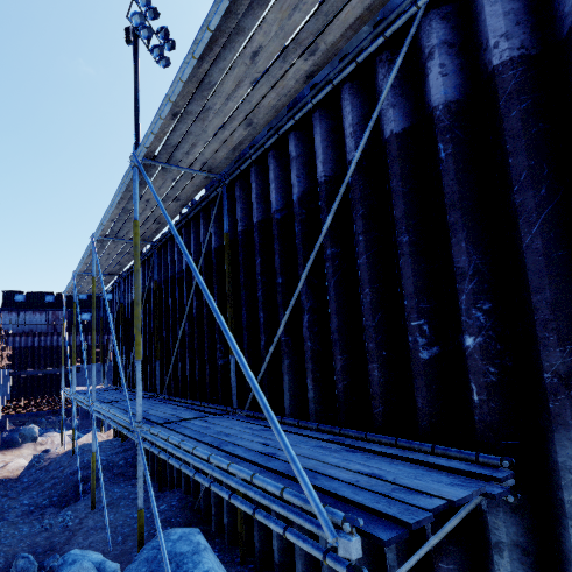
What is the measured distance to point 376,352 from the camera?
12.4 ft

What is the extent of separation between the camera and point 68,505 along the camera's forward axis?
871cm

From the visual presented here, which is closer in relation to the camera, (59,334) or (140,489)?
(140,489)

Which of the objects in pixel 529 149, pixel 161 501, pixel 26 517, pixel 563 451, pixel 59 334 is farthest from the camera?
pixel 59 334

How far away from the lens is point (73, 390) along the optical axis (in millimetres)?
11099

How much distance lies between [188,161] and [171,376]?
500cm

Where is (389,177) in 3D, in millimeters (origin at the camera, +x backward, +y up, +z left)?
(-3808, 1043, -984)

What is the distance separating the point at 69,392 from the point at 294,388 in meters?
10.8

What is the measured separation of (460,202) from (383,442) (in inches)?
86.3

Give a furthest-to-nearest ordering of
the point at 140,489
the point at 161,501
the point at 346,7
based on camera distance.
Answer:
the point at 161,501
the point at 140,489
the point at 346,7

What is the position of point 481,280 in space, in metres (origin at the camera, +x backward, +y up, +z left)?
(-3.08, 0.03, -1.50)

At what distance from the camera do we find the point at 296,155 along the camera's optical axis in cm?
503

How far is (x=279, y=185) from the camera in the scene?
17.6 ft

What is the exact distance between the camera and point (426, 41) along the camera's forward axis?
11.6 feet

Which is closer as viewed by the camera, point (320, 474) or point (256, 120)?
point (320, 474)

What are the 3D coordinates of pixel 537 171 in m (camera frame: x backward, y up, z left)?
(-2.81, 0.78, -1.72)

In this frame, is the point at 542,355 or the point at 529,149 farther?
the point at 529,149

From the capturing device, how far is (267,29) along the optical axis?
373cm

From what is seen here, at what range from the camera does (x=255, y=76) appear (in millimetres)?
4309

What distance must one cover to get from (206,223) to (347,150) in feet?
12.7

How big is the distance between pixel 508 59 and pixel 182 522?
7903mm

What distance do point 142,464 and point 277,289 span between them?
9.34 feet

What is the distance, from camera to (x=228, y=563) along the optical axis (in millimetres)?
5396
